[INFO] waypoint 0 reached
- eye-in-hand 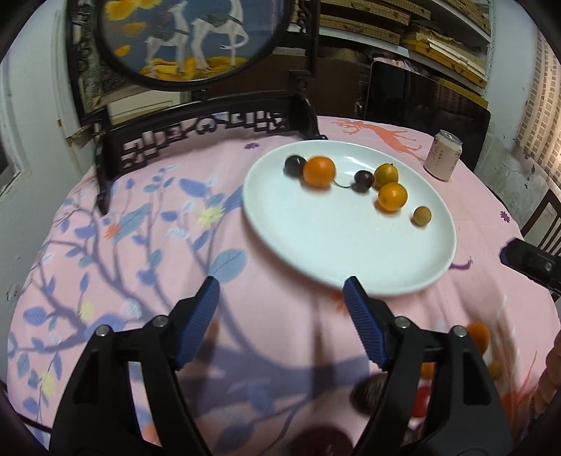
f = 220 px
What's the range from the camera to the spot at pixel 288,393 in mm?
Around 118 millimetres
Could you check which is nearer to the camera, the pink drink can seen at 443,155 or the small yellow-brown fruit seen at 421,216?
The small yellow-brown fruit
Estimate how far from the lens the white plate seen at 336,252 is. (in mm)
Around 203 millimetres
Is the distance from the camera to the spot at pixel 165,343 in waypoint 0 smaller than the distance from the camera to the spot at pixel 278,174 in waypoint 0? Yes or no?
Yes
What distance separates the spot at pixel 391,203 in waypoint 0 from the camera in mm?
Around 231 millimetres
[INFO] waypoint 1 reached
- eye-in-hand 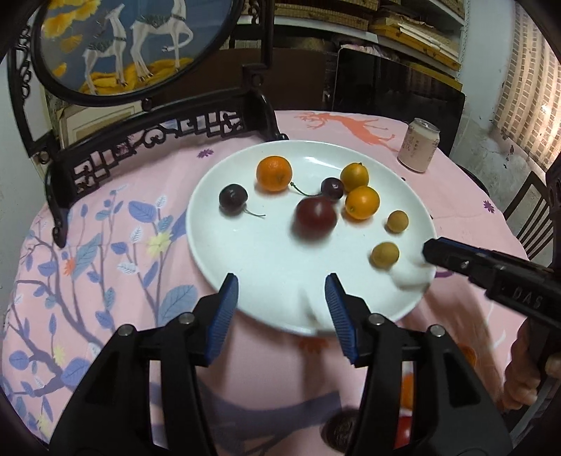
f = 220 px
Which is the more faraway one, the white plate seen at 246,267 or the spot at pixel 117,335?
The white plate seen at 246,267
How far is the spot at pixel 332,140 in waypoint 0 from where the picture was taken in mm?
Around 314 millimetres
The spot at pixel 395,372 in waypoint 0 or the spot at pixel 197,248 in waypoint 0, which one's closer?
The spot at pixel 395,372 in waypoint 0
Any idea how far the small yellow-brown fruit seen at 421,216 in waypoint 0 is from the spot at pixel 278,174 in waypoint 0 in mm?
Around 189 millimetres
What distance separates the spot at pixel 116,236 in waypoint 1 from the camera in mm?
Around 192 millimetres
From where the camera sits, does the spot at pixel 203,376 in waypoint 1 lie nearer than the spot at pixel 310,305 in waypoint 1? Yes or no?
Yes
